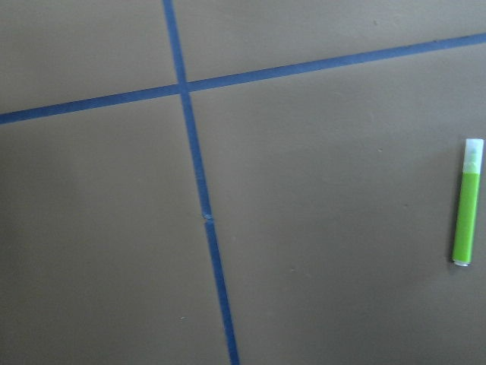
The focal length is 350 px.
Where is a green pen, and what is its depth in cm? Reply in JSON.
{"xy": [466, 201], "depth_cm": 37.5}
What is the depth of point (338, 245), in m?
0.37
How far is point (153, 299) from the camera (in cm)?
36.5
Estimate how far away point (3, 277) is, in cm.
35.7
